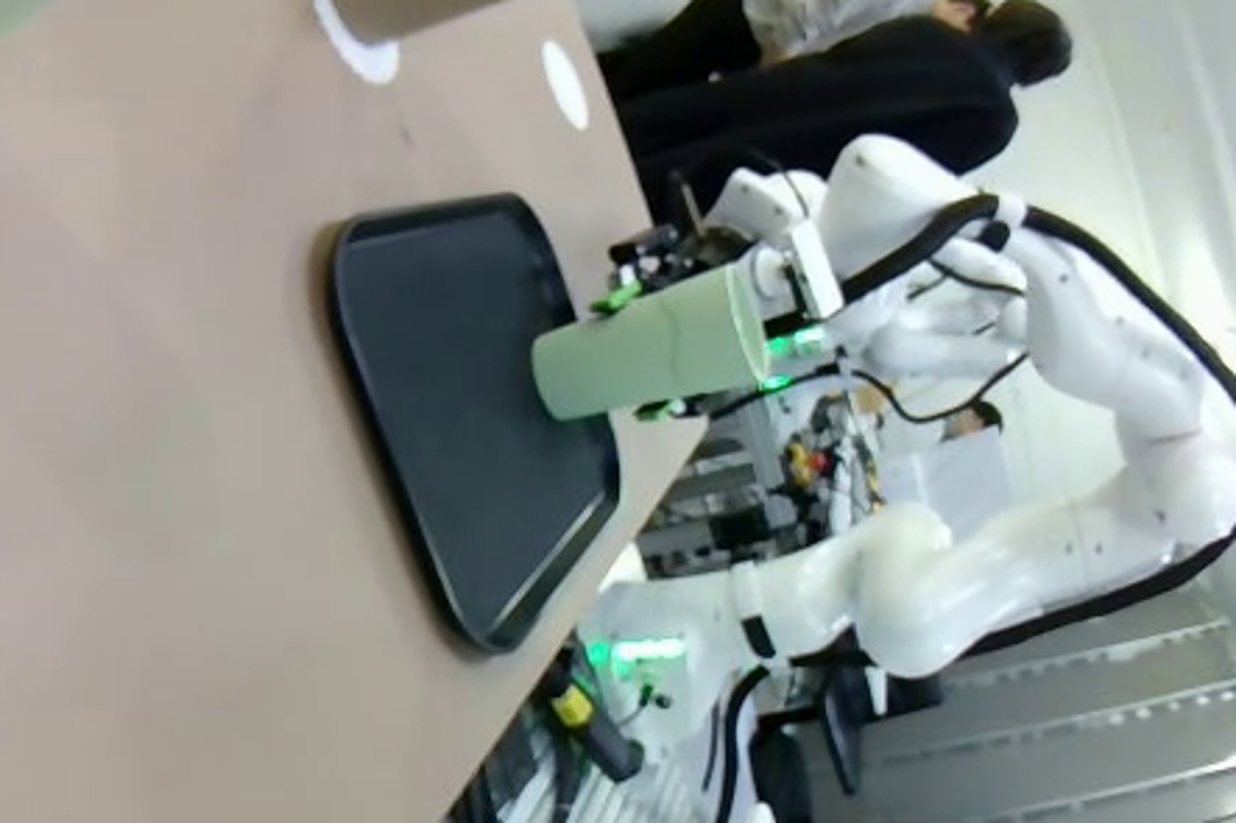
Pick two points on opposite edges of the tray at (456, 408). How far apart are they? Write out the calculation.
True size ≈ 26.3 cm
Edges: (415, 208), (546, 600)
Size in pixels = sqrt((546 - 415)^2 + (600 - 208)^2) = 413 px
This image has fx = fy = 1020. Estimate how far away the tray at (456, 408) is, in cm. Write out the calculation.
Depth = focal length * true size / size in pixels = 1020 * 26.3 / 413 = 65.0 cm
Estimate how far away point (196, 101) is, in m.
0.439
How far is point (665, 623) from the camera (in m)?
1.115
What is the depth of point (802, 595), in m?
1.069
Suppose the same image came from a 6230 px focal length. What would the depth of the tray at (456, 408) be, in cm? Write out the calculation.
Depth = focal length * true size / size in pixels = 6230 * 26.3 / 413 = 396.7 cm
